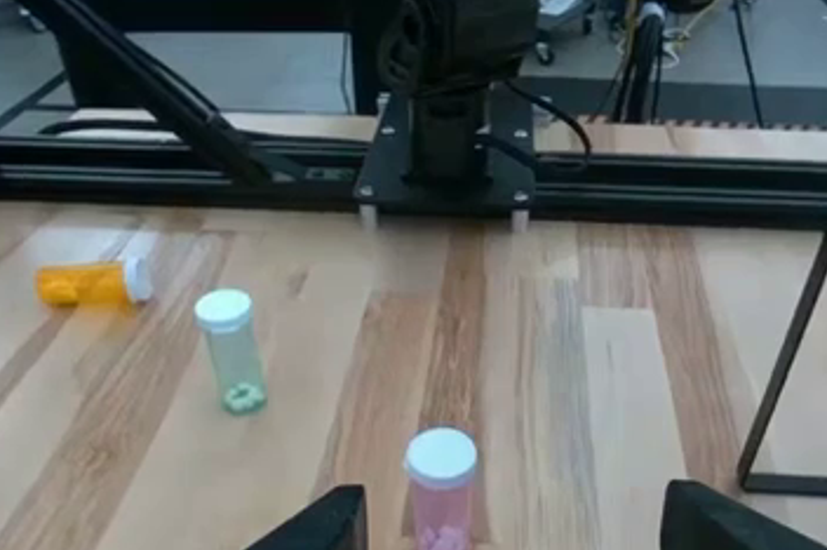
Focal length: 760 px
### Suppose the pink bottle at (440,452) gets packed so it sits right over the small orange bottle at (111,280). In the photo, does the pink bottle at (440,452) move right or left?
left

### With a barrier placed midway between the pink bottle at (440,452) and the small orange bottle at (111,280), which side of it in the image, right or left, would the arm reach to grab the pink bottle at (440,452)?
right

